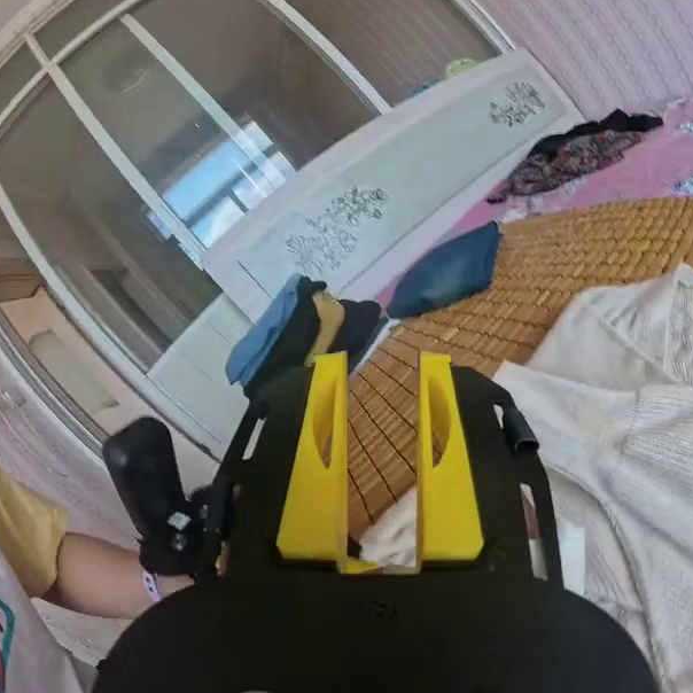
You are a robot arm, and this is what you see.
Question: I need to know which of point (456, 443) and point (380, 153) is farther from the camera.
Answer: point (380, 153)

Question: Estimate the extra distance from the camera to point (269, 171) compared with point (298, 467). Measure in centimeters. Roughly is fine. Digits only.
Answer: 117

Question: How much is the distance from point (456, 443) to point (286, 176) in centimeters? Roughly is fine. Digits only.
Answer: 142

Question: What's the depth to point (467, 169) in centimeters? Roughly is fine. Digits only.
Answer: 119

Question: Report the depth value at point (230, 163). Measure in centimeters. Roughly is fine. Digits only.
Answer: 122

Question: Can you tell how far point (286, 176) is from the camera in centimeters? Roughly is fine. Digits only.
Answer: 126

